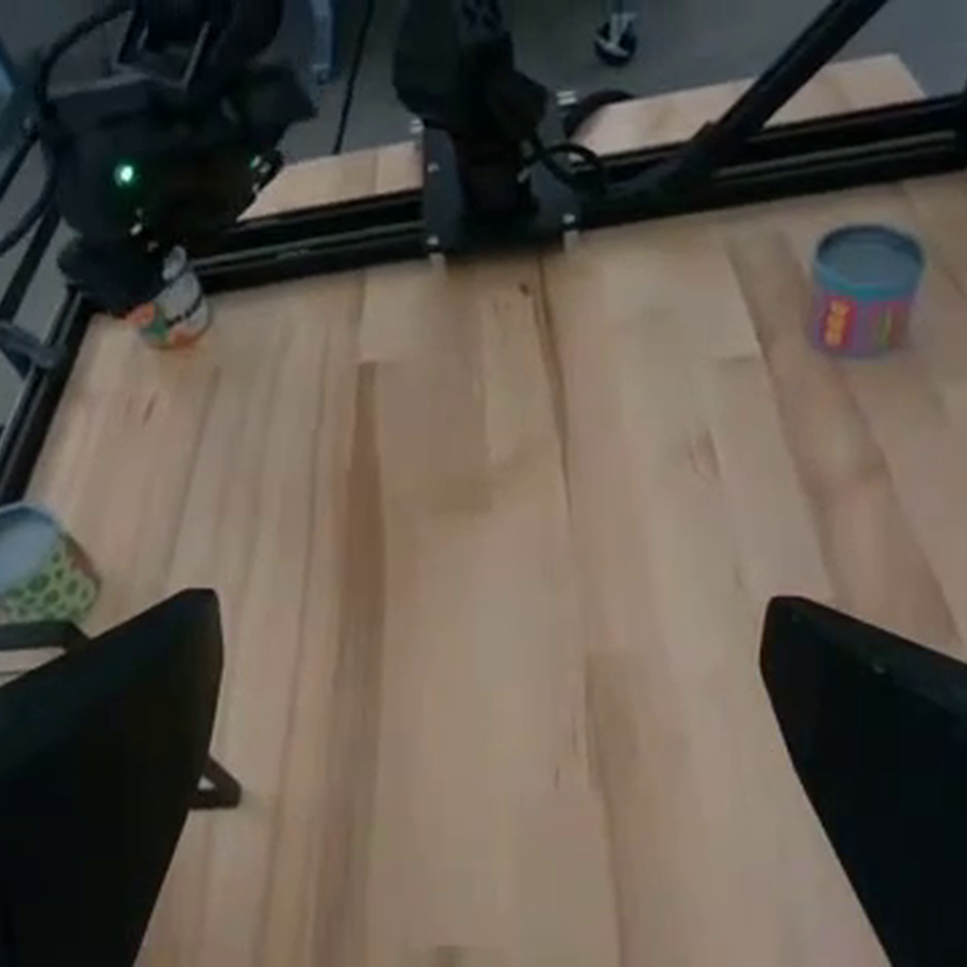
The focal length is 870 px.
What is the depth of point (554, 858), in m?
0.40
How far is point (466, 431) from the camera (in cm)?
58.2
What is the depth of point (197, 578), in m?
0.55
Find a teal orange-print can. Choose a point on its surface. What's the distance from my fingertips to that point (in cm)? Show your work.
Where the fingertips would meet: pixel (513, 644), depth ≈ 11.0 cm
Teal orange-print can: pixel (871, 264), depth ≈ 53.4 cm
Ahead = object depth − fingertip depth = 53.4 − 11.0 = 42.4 cm
Right of the fingertips ≈ 26.1 cm
Down from the fingertips ≈ -16.0 cm
Total distance = √(ahead² + right² + down²) = √(42.4² + 26.1² + (-16.0)²) = 52.3 cm
